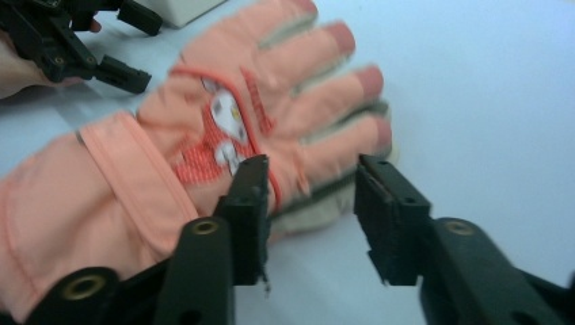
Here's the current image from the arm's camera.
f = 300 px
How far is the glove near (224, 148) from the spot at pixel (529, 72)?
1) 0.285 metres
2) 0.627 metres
1
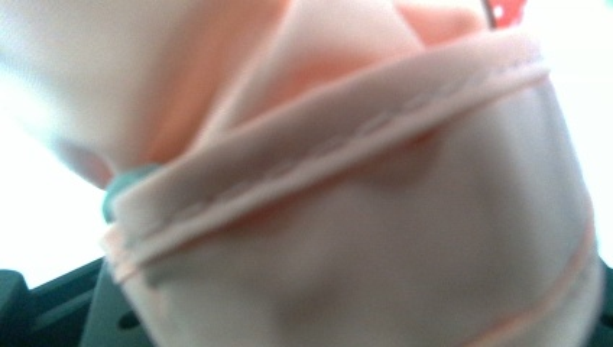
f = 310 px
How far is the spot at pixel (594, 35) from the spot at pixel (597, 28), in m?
0.005 metres.
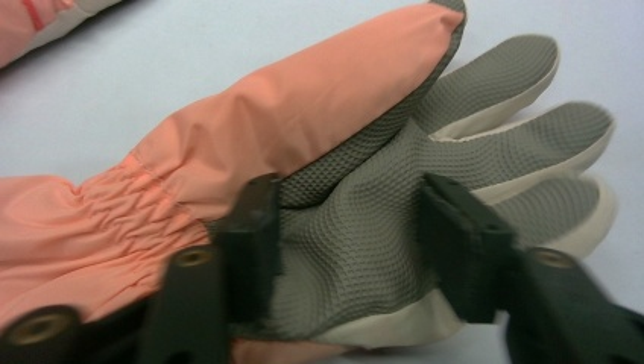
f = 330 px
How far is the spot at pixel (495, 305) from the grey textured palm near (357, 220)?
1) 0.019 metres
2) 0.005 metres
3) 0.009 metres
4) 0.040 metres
4
